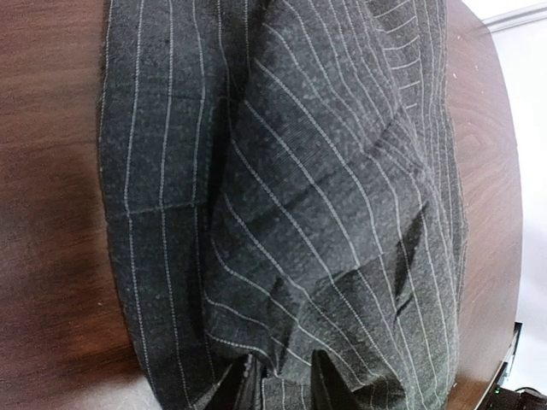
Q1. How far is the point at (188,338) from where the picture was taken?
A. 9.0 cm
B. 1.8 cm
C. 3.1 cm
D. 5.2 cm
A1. A

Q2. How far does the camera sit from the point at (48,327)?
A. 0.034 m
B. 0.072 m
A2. B

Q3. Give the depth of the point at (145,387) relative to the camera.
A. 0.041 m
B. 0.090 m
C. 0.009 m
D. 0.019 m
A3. B

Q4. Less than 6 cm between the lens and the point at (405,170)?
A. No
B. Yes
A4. A

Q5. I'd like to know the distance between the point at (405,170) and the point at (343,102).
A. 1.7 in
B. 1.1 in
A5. A

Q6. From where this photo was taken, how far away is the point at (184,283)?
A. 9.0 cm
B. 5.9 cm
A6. A

